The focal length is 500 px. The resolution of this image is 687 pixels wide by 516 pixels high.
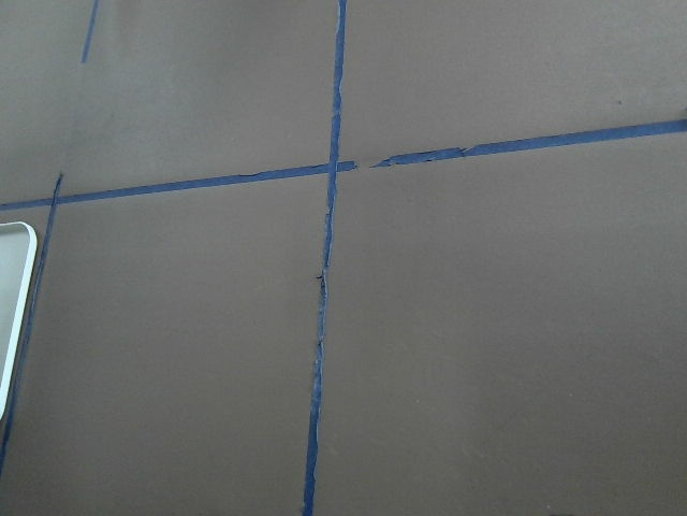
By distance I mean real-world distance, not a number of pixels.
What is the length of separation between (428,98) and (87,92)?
48.1cm

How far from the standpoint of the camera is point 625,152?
39.5 centimetres

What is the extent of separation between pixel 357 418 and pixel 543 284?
19.0 cm

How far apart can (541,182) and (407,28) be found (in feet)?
0.71

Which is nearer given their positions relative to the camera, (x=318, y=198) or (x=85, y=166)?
(x=318, y=198)

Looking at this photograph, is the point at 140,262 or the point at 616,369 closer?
the point at 616,369

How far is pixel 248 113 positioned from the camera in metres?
0.56

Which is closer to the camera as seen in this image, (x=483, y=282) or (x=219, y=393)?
(x=483, y=282)

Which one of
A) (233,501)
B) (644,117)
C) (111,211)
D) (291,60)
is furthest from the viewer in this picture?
(111,211)

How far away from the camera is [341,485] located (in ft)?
1.37

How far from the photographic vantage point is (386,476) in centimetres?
40.4

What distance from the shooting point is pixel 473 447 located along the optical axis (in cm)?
38.5

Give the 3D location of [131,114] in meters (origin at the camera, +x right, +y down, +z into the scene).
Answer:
(-0.271, -0.180, 0.630)

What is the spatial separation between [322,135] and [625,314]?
0.32 meters

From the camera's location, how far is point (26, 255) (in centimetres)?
63.9

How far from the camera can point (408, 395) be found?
0.41 meters

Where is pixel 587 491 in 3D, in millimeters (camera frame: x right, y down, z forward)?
(172, 166, 350)

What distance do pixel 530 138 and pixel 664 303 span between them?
0.17 metres

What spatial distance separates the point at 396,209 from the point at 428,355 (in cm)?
13.5

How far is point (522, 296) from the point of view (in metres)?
0.40

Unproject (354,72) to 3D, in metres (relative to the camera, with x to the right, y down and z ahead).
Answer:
(0.010, -0.190, 0.514)

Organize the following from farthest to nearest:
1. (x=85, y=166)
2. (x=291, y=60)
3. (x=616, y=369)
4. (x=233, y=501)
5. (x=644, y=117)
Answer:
1. (x=85, y=166)
2. (x=291, y=60)
3. (x=233, y=501)
4. (x=644, y=117)
5. (x=616, y=369)

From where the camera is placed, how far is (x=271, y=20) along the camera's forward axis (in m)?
0.58
